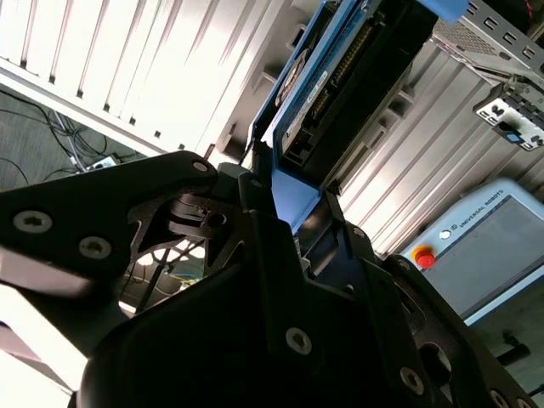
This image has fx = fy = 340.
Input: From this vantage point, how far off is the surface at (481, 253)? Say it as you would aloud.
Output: fifty-six centimetres
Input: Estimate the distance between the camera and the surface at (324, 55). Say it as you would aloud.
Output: fourteen centimetres
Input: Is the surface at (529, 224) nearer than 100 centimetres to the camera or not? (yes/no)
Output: yes
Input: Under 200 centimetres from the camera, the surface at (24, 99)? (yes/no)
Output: yes
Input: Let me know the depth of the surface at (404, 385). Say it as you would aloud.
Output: seven centimetres
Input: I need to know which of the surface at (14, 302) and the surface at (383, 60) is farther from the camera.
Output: the surface at (383, 60)
